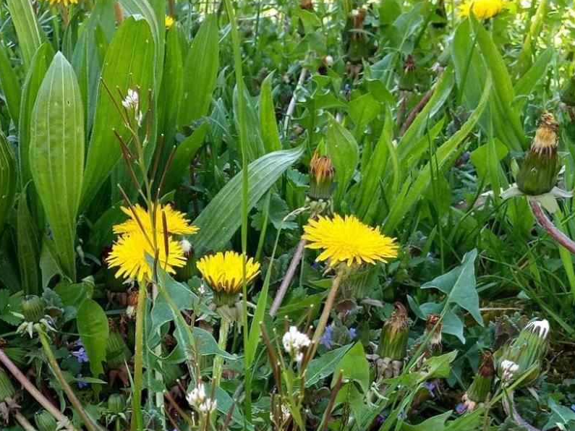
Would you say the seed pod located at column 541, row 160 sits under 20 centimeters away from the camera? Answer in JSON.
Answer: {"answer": false}
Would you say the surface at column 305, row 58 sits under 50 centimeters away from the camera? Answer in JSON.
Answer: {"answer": false}
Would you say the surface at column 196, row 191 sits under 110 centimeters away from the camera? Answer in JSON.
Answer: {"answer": true}
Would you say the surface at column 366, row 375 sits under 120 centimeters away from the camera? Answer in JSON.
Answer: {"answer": true}
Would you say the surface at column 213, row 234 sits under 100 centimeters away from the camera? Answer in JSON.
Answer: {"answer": true}
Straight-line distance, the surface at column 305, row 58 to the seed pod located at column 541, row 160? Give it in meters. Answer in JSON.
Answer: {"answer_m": 0.235}
